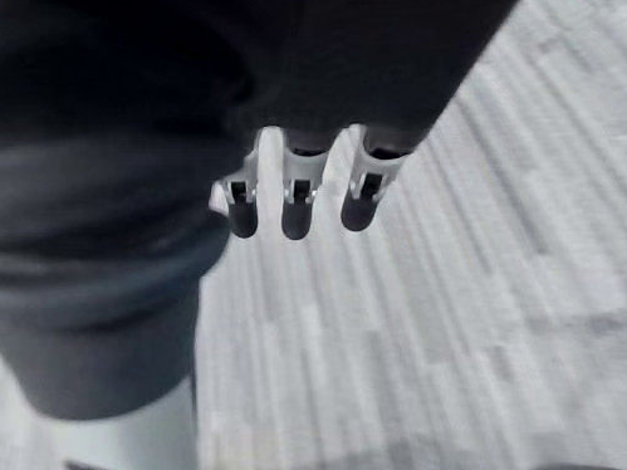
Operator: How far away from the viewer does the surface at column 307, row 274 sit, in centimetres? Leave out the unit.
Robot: 77.7
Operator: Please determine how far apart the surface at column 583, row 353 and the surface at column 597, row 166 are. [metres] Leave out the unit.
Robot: 0.259
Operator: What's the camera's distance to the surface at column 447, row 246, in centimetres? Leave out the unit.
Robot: 64.6
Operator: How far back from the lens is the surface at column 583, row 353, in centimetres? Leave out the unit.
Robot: 50.4
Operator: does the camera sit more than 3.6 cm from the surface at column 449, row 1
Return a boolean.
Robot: true
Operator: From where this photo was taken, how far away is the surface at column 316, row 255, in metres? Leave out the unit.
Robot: 0.783
